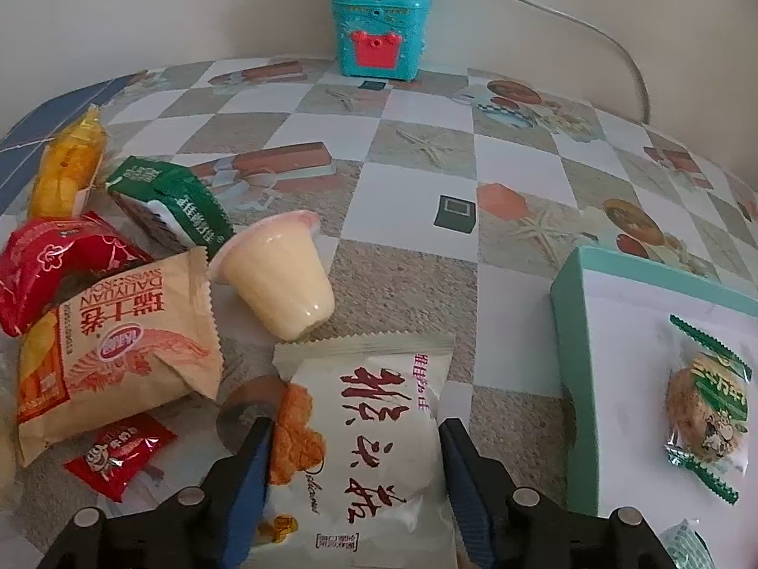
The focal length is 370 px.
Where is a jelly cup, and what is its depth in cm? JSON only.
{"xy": [272, 264], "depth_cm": 12.4}
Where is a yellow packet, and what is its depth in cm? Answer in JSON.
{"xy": [72, 158], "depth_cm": 16.1}
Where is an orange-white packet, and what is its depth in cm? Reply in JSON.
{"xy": [135, 342], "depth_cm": 10.6}
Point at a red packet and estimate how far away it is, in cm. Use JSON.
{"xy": [125, 445], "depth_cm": 10.9}
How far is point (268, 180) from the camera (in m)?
0.195
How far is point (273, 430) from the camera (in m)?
0.109
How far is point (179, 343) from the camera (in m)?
0.110
